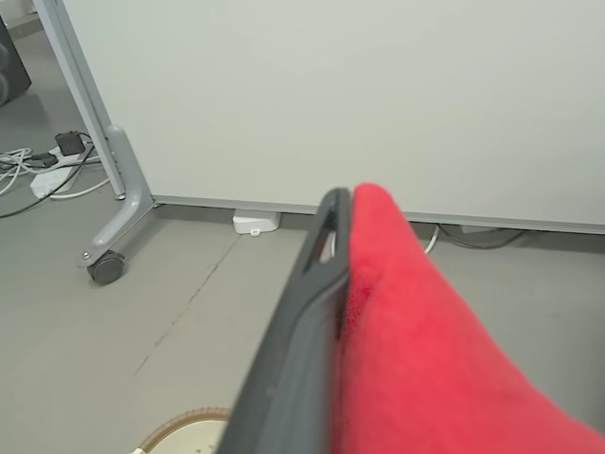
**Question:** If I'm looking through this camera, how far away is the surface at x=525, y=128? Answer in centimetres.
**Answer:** About 64.2 centimetres.

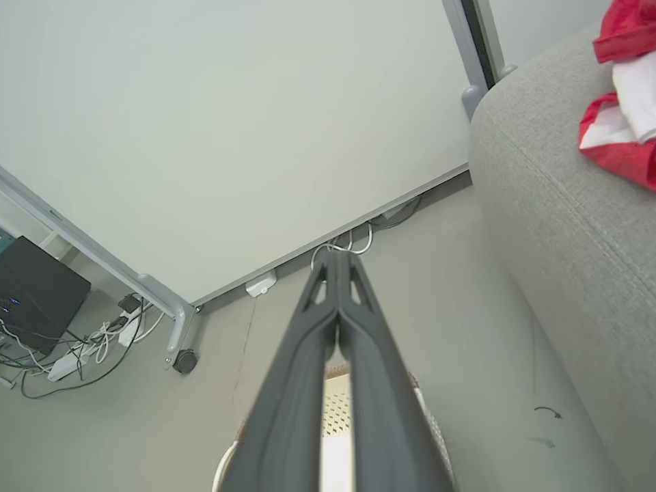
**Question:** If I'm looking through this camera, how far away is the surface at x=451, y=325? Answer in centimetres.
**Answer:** About 59.8 centimetres.

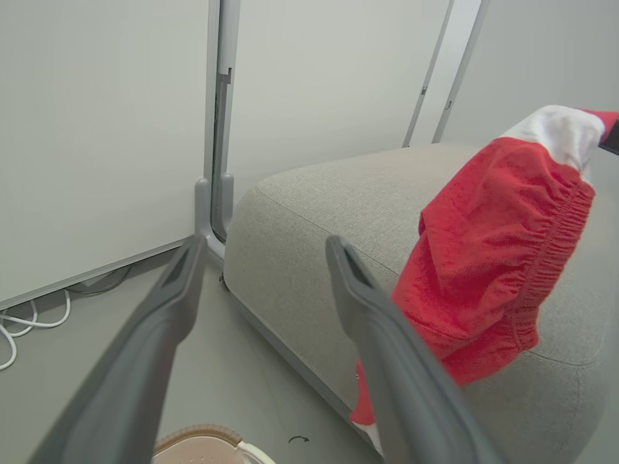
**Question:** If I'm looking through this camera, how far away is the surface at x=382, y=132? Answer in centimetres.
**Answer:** About 134.0 centimetres.

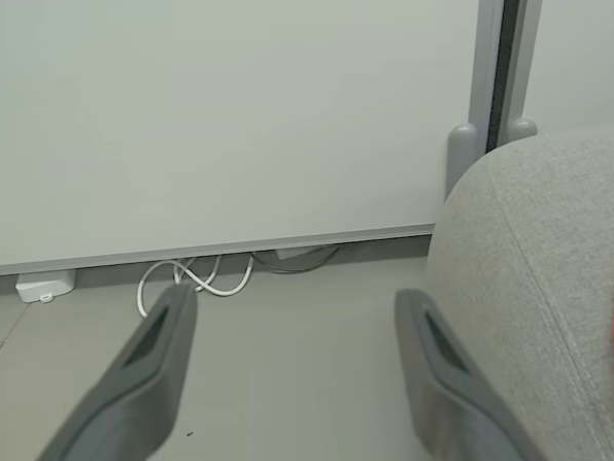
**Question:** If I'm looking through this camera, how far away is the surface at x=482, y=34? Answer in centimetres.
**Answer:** About 63.9 centimetres.

